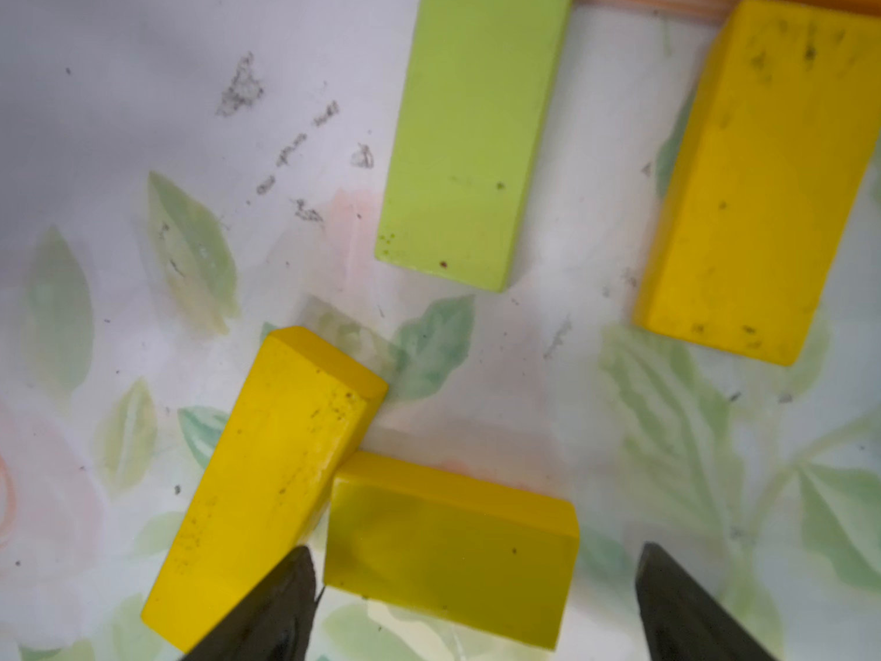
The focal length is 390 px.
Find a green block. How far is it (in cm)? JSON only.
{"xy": [470, 121], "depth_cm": 8.1}
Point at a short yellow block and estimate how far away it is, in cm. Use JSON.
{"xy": [452, 551], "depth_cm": 9.5}
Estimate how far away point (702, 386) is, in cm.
9.5
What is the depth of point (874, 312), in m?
0.087
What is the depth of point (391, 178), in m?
0.084
